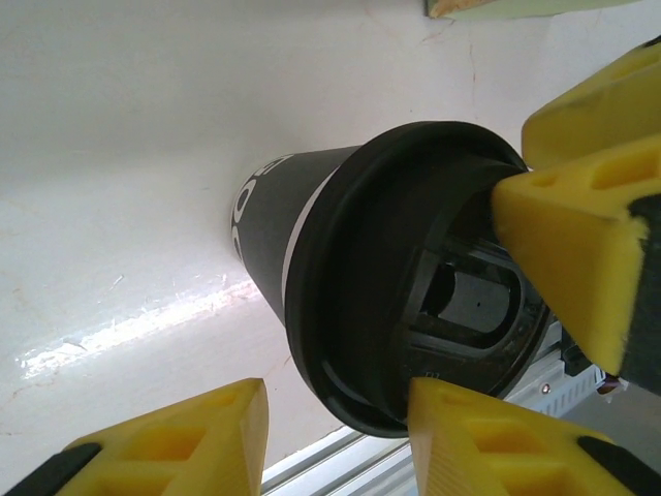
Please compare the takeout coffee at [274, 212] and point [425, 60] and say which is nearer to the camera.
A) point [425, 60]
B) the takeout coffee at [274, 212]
B

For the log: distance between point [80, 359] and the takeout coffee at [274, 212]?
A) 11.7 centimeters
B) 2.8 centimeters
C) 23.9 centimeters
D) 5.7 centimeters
A

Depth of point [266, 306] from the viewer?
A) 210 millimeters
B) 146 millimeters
A

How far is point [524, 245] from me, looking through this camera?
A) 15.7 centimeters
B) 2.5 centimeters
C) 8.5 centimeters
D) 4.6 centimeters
C

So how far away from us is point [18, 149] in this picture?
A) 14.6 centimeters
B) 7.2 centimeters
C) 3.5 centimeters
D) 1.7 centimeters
A

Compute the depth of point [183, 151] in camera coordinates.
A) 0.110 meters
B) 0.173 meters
B

